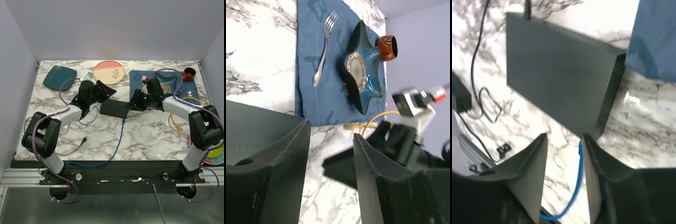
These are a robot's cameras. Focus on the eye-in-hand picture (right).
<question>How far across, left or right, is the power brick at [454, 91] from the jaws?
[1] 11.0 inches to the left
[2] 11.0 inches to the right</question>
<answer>1</answer>
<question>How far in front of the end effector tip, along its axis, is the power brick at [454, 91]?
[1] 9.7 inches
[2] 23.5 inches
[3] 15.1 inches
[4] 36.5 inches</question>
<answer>1</answer>
